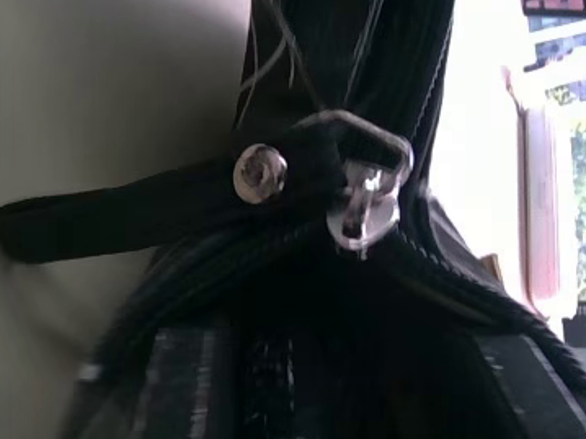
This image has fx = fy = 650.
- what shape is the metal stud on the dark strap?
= round, like a disc
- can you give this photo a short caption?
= close-up of a zipper with a black pull strap
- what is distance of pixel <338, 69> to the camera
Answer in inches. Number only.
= 3.2
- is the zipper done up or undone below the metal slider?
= it's undone, with the two sides spread apart.
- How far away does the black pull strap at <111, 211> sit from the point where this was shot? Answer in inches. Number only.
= 3.1
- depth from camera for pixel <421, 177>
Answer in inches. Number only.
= 3.0
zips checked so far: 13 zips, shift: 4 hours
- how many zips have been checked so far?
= 13 zips
